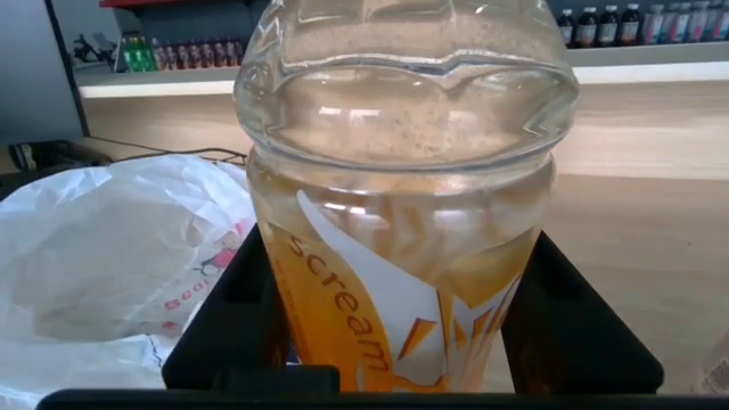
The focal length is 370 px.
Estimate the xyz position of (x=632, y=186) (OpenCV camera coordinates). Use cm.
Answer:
(35.5, -2.6, 48.9)

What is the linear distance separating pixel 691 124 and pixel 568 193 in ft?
0.54

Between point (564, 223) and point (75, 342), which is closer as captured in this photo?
point (75, 342)

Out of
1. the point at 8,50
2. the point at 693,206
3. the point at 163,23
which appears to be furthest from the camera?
the point at 163,23

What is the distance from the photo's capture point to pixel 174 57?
1.97 metres

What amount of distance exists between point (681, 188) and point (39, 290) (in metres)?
0.75

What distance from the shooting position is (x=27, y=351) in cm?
32.8

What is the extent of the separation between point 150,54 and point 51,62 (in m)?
1.54

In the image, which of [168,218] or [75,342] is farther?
[168,218]

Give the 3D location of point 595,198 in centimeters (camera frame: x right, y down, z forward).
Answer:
(29.5, -0.9, 47.3)

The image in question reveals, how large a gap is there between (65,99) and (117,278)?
0.38m

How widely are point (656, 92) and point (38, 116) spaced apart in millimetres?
916

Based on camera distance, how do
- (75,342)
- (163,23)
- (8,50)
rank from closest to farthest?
(75,342)
(8,50)
(163,23)

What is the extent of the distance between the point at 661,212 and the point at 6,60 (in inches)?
37.81

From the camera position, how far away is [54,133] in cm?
61.9

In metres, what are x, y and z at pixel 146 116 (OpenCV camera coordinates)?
(-0.441, -0.180, 0.741)

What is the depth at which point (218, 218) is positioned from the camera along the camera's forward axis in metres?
0.43

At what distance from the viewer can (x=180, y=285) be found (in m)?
0.41

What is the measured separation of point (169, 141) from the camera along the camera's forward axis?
2.484 feet

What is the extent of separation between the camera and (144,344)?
0.31m

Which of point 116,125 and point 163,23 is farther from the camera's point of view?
point 163,23

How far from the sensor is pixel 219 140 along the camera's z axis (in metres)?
0.72

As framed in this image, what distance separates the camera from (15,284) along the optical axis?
353 mm
